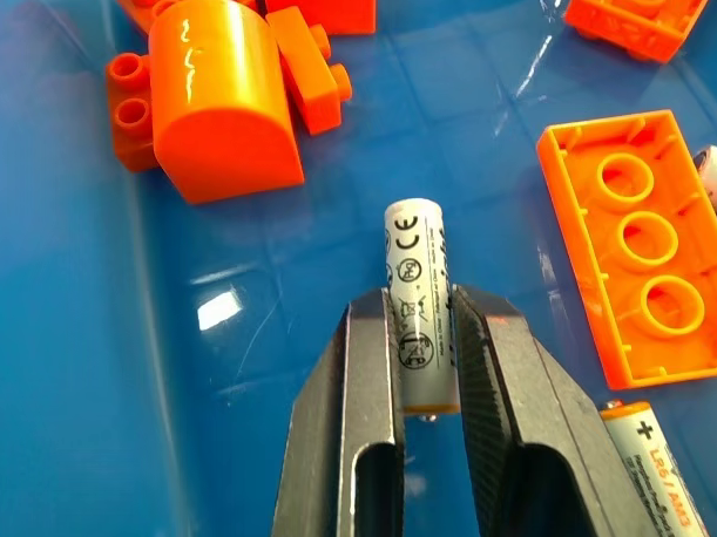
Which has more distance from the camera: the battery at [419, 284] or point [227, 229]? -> point [227, 229]
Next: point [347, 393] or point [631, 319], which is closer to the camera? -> point [347, 393]
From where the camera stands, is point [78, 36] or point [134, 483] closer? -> point [134, 483]
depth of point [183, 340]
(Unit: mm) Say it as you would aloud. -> one hundred ten millimetres
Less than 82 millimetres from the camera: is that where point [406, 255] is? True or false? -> false
